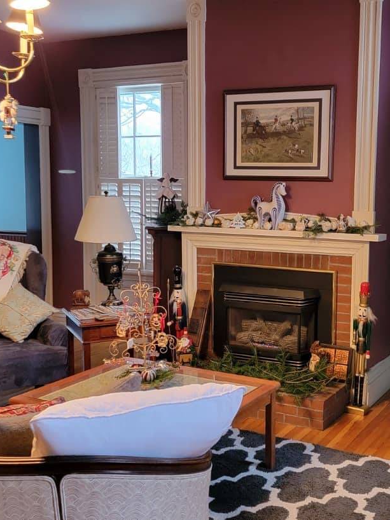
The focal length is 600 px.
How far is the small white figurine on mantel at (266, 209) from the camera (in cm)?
404.7
